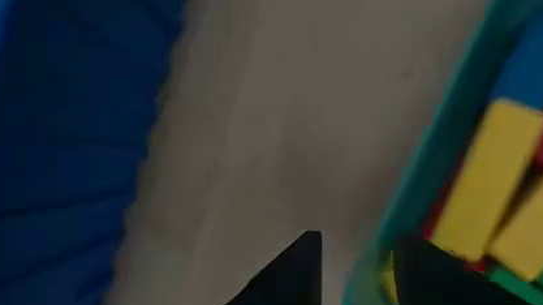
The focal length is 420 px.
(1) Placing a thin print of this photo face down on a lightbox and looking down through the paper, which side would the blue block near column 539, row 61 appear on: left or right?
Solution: Left
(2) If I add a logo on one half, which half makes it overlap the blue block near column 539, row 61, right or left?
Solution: Right
